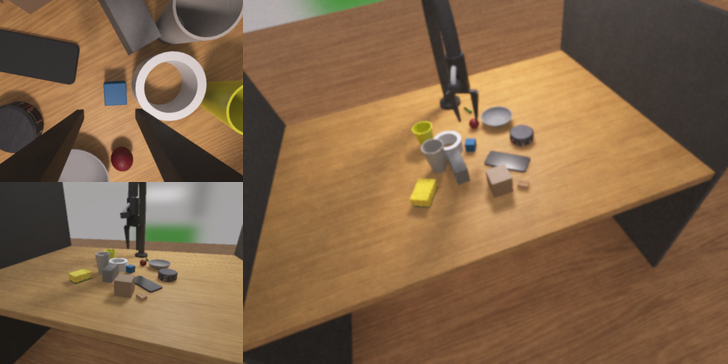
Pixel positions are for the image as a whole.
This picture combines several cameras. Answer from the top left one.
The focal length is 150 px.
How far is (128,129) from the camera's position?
0.904 feet

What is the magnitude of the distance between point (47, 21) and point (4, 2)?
7.6 cm

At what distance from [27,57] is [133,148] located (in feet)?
0.820

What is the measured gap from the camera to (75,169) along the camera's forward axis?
27.8cm

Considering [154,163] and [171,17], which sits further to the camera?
[154,163]

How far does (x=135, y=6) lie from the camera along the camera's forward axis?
0.189m

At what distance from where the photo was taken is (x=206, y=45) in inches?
10.24

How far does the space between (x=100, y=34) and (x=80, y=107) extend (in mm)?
133

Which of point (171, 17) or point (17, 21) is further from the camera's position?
point (17, 21)

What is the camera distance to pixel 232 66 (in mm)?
269

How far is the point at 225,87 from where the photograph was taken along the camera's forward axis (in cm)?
20.8

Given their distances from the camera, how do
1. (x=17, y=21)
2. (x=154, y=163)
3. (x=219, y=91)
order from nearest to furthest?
(x=219, y=91) → (x=17, y=21) → (x=154, y=163)

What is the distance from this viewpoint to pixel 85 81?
0.256 meters

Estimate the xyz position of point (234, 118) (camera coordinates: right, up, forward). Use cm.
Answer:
(16.4, -4.1, 23.3)

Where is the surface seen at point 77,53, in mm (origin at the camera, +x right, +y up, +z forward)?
(-75, 62, 240)

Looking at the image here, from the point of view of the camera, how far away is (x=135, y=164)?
0.945 ft

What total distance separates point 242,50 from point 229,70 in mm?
37
